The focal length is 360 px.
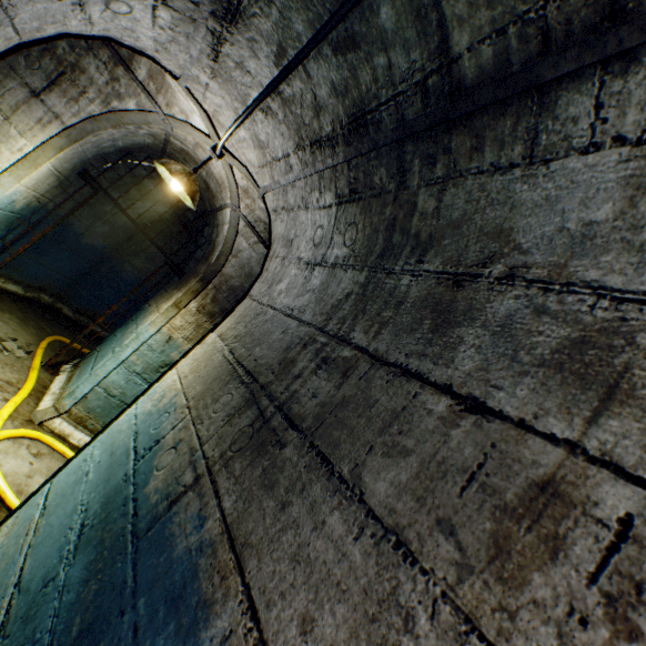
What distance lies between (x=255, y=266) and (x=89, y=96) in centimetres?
213

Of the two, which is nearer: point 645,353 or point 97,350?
point 645,353

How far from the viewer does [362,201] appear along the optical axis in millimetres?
1634

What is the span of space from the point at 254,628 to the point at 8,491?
2816 mm

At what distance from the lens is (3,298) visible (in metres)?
5.31

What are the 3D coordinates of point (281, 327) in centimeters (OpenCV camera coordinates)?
(-21, 3, 176)

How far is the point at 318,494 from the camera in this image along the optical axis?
0.89 metres

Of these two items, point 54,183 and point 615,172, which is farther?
point 54,183

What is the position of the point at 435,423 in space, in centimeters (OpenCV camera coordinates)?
(27, 24, 84)

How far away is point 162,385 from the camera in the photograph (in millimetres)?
2197

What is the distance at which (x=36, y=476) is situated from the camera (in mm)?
2943

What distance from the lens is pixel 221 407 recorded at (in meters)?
1.53

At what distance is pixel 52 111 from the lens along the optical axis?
10.6 feet

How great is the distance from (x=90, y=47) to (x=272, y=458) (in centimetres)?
384

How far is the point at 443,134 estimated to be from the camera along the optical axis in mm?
1194

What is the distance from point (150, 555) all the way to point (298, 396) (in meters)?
0.68

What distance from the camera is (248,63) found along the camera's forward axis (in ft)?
6.36

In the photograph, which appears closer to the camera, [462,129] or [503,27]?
[503,27]

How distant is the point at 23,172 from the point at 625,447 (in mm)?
4490

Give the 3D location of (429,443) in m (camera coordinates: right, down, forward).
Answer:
(0.24, 0.28, 0.81)

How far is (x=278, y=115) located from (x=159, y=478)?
6.58 feet

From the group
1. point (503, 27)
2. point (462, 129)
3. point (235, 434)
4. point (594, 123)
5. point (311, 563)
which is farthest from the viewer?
point (235, 434)

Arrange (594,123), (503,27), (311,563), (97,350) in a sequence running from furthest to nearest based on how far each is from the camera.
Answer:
(97,350), (503,27), (594,123), (311,563)
